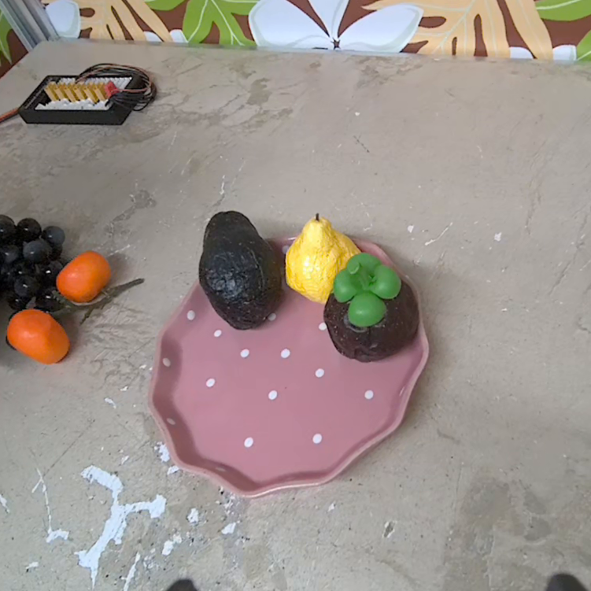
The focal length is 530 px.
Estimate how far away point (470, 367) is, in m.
0.362
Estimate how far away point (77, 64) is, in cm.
70.9
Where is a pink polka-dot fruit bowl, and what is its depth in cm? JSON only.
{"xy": [271, 411], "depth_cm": 35.8}
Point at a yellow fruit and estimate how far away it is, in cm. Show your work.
Pixel: (319, 254)
Edges: (296, 290), (337, 230)
Apparent size = √((337 − 296)² + (290 − 230)²) = 73 px
Actual size ≈ 4.9 cm
Distance = focal length × actual size / apparent size = 530 × 4.9 / 73 = 35.6 cm
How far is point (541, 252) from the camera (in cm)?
40.7
